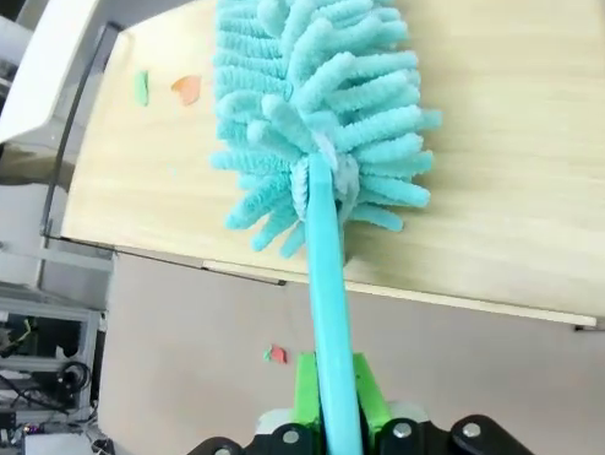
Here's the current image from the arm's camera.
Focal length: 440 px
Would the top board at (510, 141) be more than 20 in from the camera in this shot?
no

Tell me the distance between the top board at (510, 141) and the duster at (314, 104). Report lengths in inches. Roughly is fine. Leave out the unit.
4

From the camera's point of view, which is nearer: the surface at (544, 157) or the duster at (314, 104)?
duster at (314, 104)

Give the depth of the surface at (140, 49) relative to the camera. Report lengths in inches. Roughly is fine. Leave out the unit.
14

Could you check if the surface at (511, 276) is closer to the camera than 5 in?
no

